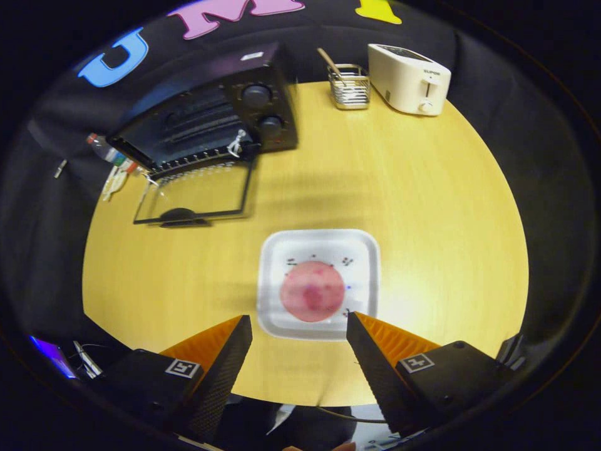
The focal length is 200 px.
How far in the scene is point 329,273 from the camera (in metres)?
0.269

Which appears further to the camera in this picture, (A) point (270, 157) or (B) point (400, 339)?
(A) point (270, 157)

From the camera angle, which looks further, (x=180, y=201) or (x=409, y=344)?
(x=180, y=201)

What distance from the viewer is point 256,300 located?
271mm

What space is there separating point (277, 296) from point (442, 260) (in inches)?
10.01

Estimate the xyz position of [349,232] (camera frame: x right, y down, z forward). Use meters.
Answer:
(0.070, 0.011, 0.283)

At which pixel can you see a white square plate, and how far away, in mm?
(274, 262), 288 mm

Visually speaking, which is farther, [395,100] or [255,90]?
[395,100]

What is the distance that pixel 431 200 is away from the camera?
0.935ft

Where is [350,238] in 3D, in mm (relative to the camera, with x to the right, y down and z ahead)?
(71, 21, 282)

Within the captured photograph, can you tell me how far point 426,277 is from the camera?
23.9cm

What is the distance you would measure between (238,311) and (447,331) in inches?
12.84

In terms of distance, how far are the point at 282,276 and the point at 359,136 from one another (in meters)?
0.339

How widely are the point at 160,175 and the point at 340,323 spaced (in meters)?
0.496

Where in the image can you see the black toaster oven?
[218,106]

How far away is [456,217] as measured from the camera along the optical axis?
0.869 feet

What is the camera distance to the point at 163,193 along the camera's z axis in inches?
15.68

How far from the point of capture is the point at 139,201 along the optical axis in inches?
16.66

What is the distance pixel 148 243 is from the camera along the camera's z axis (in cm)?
35.6
